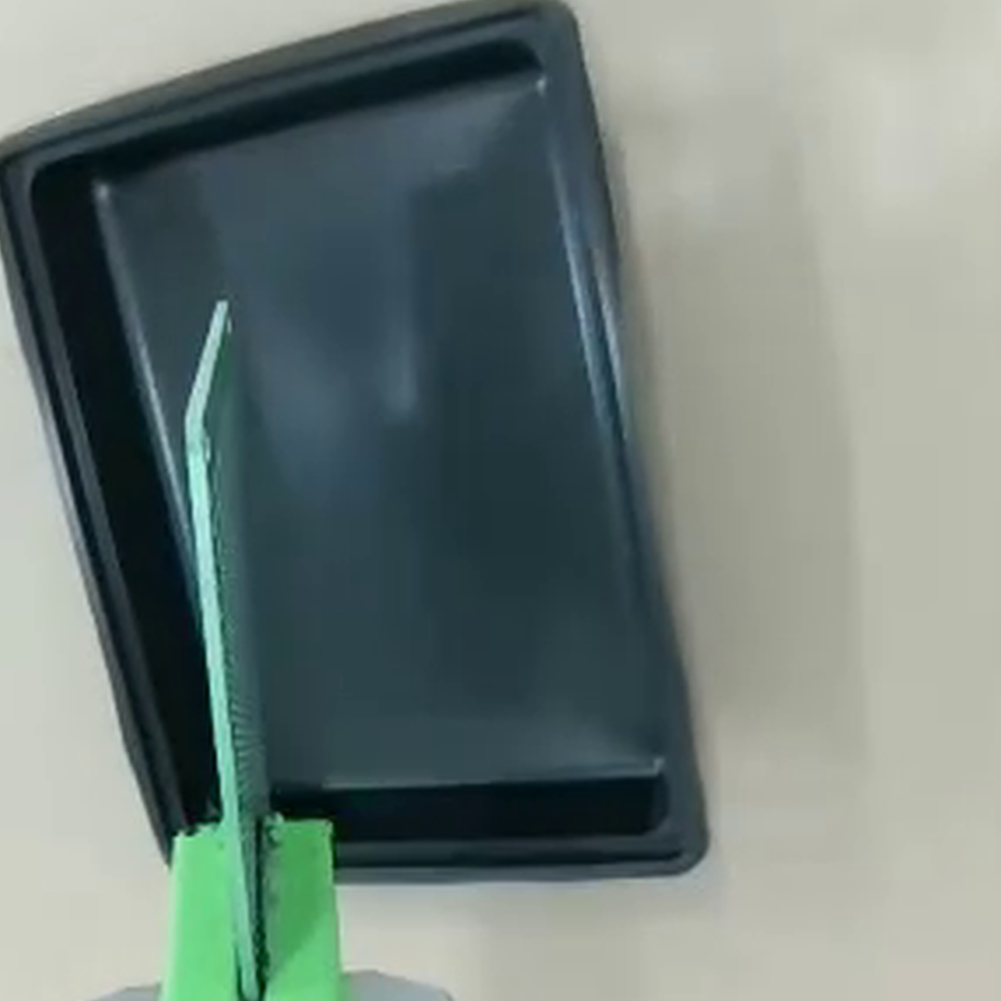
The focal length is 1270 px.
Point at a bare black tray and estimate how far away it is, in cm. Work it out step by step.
Position in the image: (425, 456)
Opposite edges: (272, 56), (436, 873)
Size in the image = √((436 − 272)² + (873 − 56)²) = 833 px
True size ≈ 18.6 cm
Depth = focal length × true size ÷ size in the image = 1270 × 18.6 ÷ 833 = 28.4 cm
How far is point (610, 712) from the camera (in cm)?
29.1
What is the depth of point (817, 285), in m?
0.248
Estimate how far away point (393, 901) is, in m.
0.332
